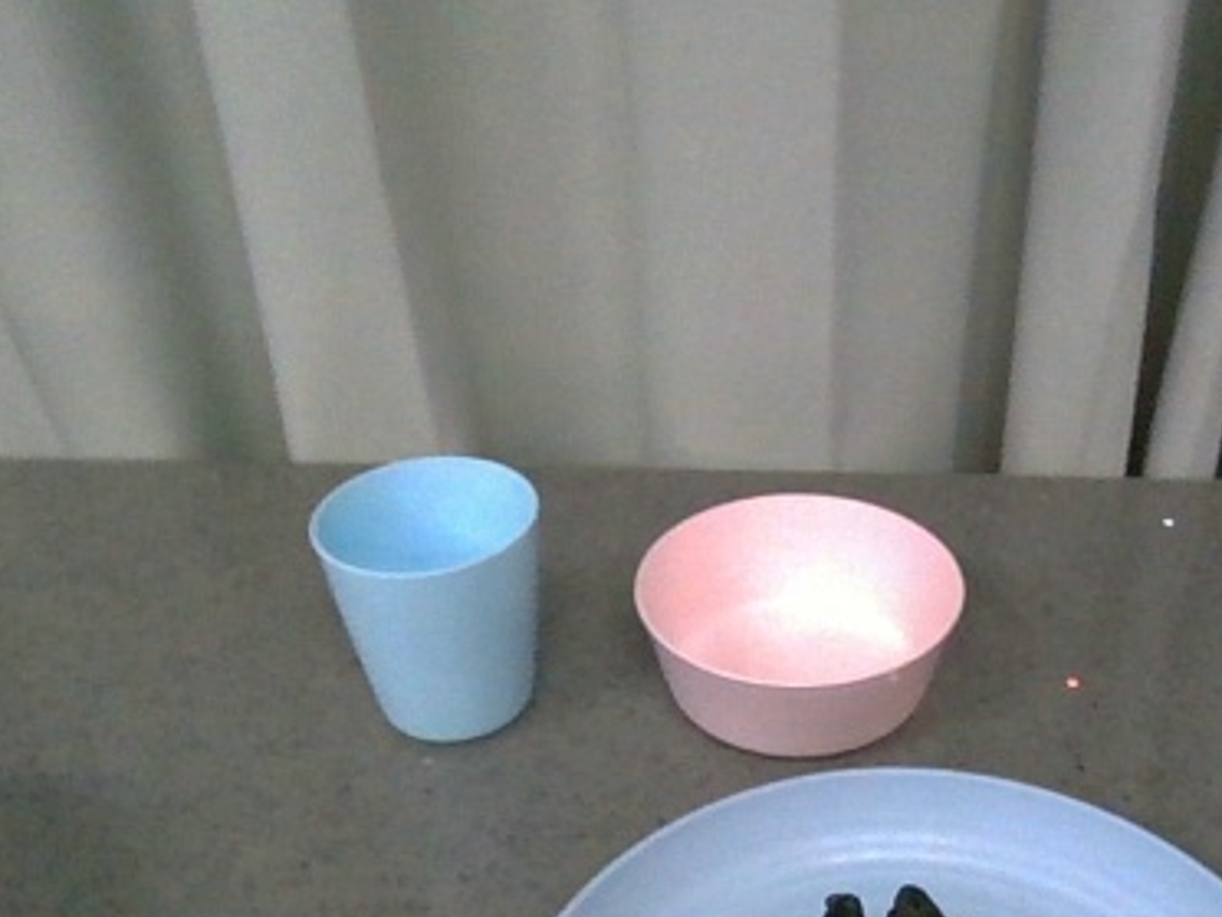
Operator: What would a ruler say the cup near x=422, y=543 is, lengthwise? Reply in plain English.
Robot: I'd say 10.1 cm.
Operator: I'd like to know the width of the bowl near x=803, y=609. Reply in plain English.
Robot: Just about 11.2 cm.
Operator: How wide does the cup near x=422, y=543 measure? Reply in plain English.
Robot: Maybe 6.6 cm.
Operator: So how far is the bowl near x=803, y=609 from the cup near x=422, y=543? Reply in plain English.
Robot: That's roughly 15.0 cm.
